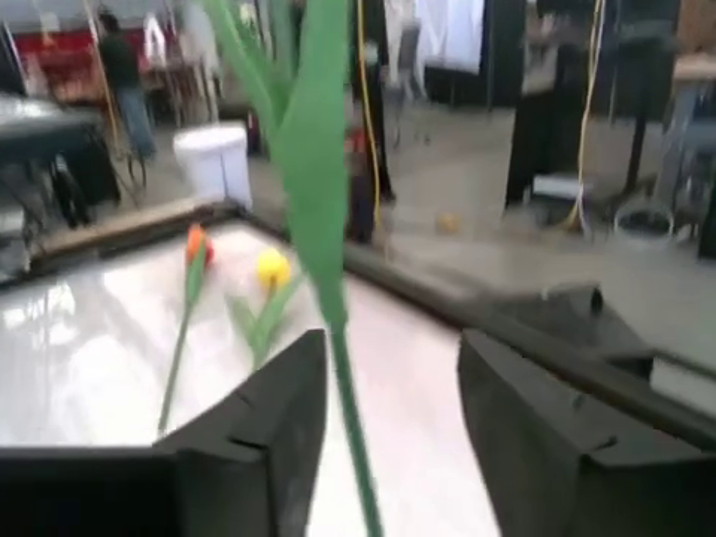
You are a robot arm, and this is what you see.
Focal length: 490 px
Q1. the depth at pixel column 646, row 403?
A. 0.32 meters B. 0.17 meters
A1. A. 0.32 meters

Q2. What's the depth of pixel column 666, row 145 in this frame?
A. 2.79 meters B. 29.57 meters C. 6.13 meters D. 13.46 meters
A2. A. 2.79 meters

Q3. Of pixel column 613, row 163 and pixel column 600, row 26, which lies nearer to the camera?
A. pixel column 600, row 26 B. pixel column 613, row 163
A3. A. pixel column 600, row 26

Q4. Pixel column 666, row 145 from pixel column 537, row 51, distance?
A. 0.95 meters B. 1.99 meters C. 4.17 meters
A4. A. 0.95 meters

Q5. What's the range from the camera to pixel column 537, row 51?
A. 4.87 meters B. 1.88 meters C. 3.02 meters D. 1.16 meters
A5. C. 3.02 meters

